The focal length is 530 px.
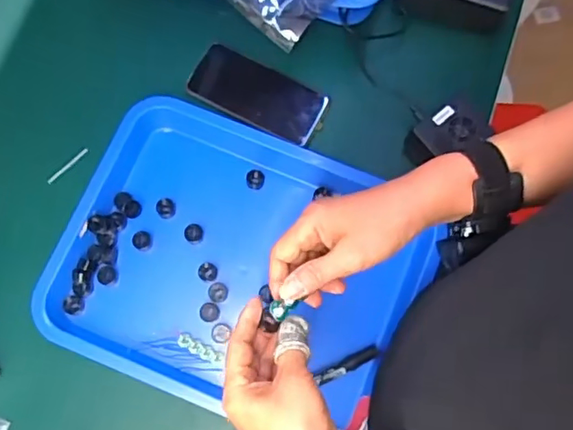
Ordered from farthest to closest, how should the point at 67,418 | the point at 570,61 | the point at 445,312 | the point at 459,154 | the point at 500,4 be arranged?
1. the point at 570,61
2. the point at 500,4
3. the point at 67,418
4. the point at 459,154
5. the point at 445,312

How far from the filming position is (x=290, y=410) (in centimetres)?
32.7

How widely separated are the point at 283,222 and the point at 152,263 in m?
0.156

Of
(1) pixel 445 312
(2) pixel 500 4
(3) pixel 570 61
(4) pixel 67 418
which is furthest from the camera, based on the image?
(3) pixel 570 61

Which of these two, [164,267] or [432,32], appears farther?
[432,32]

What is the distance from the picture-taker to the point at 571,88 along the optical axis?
1.635m

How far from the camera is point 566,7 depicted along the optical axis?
149.4cm

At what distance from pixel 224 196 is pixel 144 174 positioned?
9.6cm

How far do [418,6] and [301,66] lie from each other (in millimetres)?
158

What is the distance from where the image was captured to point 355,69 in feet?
2.158

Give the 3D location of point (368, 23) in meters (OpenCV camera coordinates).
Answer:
(0.096, -0.226, 0.666)

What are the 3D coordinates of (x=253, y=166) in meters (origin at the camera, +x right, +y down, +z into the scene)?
(-0.040, -0.054, 0.625)

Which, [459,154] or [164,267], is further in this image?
[164,267]

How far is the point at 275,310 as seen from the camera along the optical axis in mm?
393

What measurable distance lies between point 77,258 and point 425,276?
1.242 feet

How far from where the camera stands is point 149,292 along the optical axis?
578 mm

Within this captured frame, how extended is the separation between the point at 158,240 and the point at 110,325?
0.359 feet

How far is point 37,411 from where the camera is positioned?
53.4cm

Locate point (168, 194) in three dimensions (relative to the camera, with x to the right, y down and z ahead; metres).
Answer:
(-0.137, -0.022, 0.609)

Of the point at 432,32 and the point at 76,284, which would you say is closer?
the point at 76,284

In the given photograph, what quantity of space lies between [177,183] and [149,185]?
0.106ft

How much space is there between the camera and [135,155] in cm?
61.9

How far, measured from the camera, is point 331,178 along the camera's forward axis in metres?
0.613
